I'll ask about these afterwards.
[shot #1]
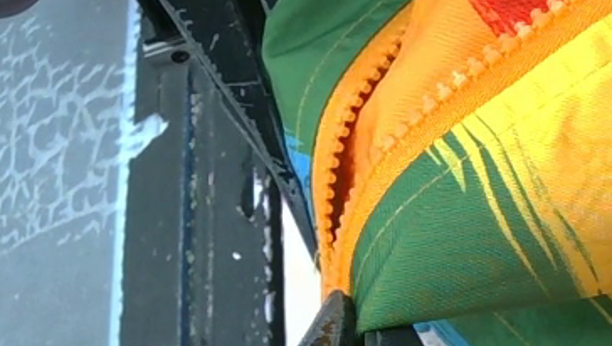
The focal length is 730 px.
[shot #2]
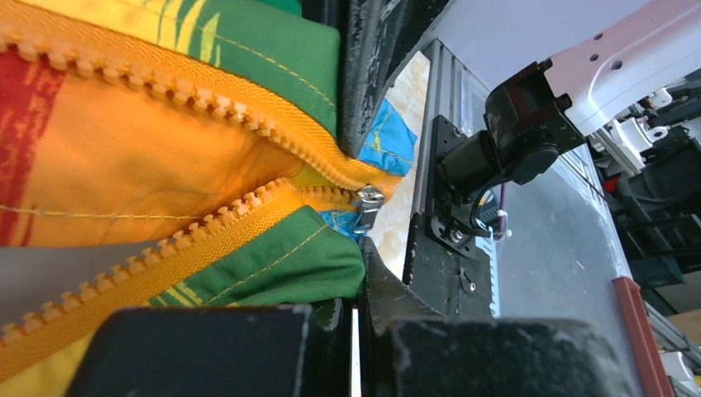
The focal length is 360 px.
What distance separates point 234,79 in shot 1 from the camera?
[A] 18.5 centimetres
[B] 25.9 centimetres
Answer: [A]
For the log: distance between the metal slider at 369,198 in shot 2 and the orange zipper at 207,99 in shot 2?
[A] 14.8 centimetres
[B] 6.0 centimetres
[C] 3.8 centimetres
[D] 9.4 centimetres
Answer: [B]
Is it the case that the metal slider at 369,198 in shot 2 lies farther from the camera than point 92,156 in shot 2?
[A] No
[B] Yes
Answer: [B]
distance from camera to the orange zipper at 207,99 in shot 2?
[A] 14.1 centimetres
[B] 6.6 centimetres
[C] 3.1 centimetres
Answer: [B]
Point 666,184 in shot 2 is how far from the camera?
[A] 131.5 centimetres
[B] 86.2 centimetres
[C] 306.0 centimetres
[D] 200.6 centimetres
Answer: [C]
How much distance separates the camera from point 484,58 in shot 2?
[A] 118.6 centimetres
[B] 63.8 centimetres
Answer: [B]
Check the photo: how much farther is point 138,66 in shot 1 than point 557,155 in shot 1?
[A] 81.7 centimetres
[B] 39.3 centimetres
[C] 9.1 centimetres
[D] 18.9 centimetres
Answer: [B]
